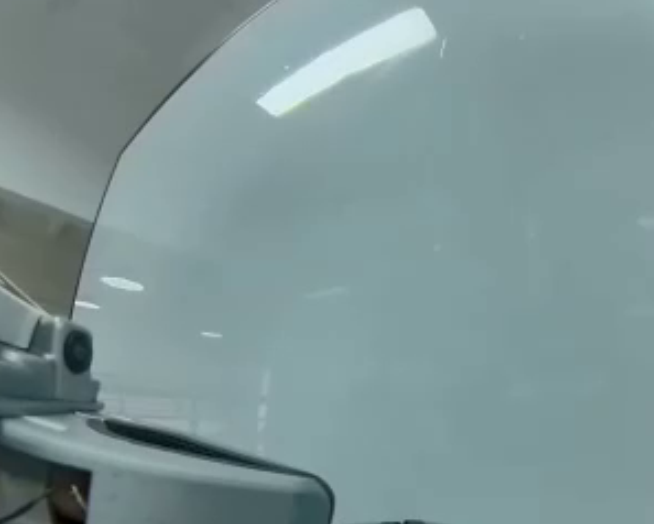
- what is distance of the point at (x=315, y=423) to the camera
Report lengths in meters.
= 0.184
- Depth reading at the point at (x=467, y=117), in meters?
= 0.191
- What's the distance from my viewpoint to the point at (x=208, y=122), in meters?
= 0.497
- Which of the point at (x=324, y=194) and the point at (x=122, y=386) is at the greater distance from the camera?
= point at (x=122, y=386)
